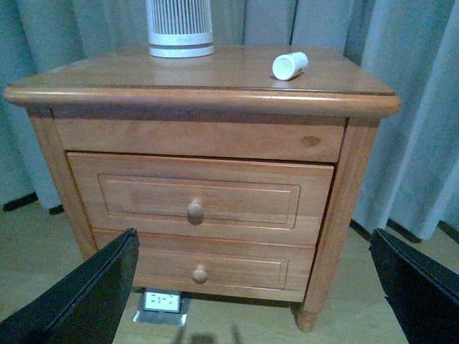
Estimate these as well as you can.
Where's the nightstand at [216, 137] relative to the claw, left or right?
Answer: Left, as far as I can tell.
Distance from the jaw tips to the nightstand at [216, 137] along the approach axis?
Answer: Something like 26.4 cm.
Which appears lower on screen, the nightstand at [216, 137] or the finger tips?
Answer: The finger tips are lower in the picture.
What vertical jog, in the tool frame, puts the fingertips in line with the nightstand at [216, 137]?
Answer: It's 7.1 cm down.
